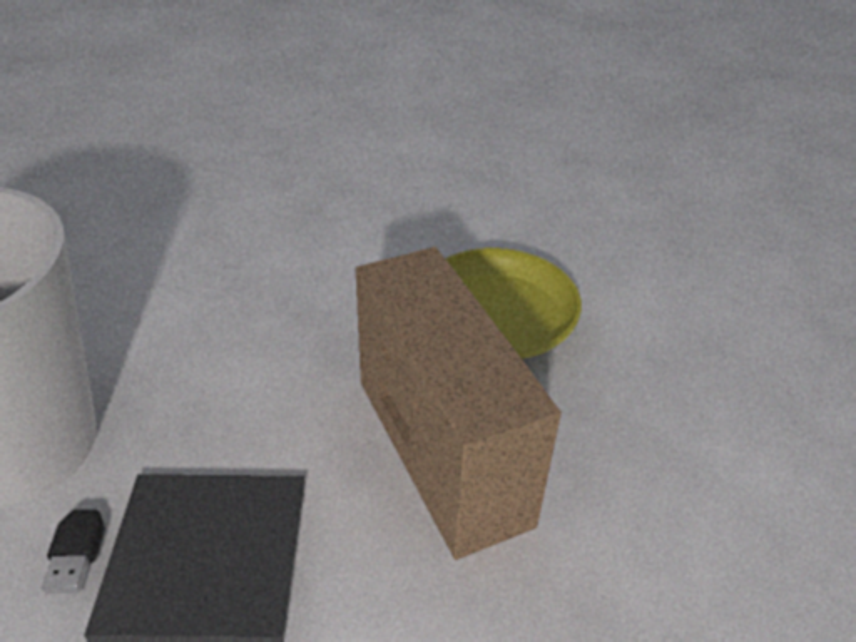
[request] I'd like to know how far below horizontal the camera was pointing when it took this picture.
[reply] about 42°
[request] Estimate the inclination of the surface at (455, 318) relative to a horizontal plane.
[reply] about 0°
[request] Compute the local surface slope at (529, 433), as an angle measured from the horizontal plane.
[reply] about 89°
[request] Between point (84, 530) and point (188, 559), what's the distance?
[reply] about 0.04 meters
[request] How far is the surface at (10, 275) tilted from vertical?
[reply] about 8°
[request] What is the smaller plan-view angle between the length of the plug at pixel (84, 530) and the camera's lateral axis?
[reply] about 87°
